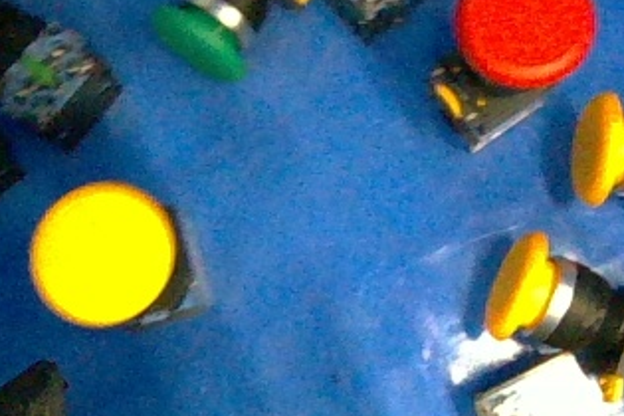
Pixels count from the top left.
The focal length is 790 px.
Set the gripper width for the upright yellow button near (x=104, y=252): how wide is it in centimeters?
About 3.7 cm
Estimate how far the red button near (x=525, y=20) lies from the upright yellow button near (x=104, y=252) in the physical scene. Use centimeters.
About 13.2 cm
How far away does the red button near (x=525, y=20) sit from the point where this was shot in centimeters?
About 22.2 cm
